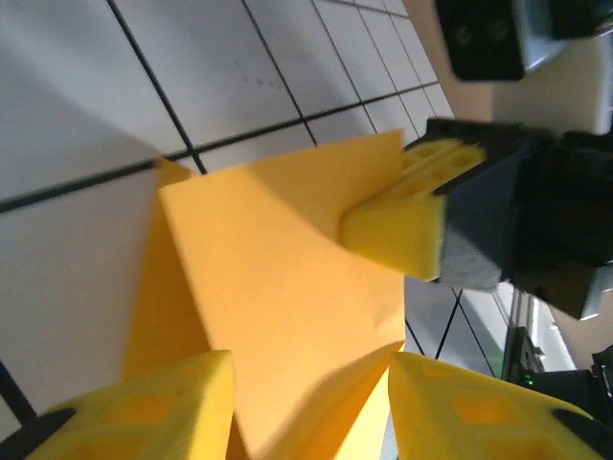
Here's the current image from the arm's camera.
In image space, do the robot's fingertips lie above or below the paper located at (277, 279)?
below

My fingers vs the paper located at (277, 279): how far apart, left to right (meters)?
0.010 m left

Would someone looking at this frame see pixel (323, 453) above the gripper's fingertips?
no

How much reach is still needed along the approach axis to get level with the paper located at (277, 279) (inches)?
1.3 in

